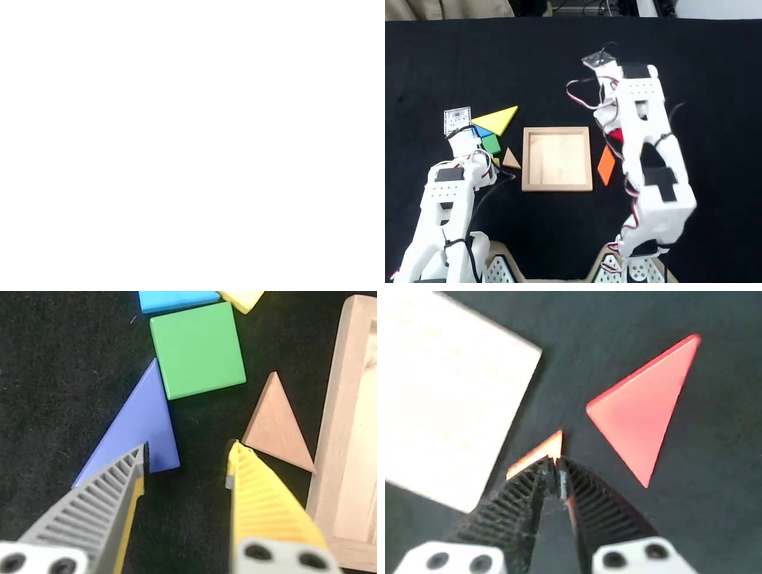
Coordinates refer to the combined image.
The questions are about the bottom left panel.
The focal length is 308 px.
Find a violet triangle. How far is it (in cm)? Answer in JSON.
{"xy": [140, 431], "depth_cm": 13.1}
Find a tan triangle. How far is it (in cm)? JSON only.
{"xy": [276, 428], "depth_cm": 13.5}
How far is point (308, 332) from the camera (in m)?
0.142
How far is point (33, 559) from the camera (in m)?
0.070
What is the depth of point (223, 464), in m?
0.142
